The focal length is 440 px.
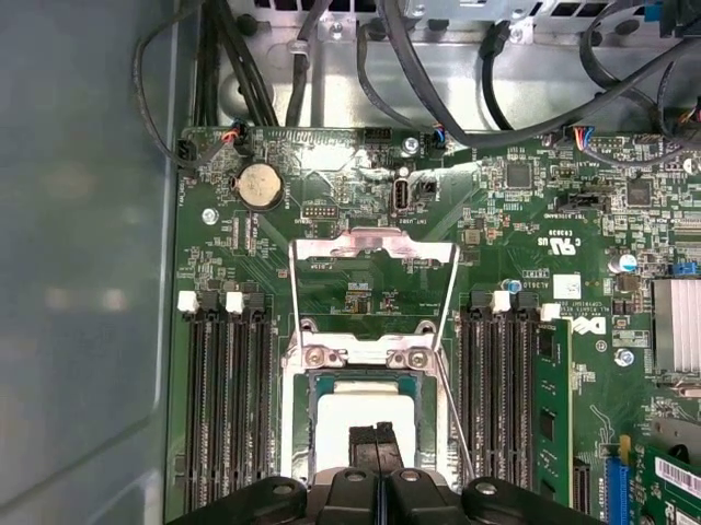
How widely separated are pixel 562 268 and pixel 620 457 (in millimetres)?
88

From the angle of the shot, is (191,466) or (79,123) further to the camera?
(191,466)

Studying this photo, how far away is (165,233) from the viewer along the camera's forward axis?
19.8 cm

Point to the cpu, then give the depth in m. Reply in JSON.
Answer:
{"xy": [356, 410], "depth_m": 0.191}

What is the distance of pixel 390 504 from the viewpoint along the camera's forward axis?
0.345 feet

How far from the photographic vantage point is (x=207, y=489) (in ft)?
0.64

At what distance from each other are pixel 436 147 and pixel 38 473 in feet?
0.60

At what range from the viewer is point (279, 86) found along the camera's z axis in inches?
8.94

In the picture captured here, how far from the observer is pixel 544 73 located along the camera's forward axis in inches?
8.85

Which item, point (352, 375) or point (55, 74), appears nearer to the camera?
point (55, 74)

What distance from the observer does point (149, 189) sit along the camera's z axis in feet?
0.60

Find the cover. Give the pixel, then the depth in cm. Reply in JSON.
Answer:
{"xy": [372, 246], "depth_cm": 20.3}

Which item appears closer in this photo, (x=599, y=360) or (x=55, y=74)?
(x=55, y=74)

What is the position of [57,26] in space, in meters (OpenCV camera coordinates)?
(-0.084, -0.069, 0.124)

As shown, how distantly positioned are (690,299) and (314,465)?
0.18 m

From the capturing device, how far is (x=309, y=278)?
203 millimetres

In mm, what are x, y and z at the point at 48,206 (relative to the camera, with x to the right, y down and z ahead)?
(-85, -17, 122)

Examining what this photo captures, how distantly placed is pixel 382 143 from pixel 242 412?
0.462 ft

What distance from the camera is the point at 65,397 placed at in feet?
0.43
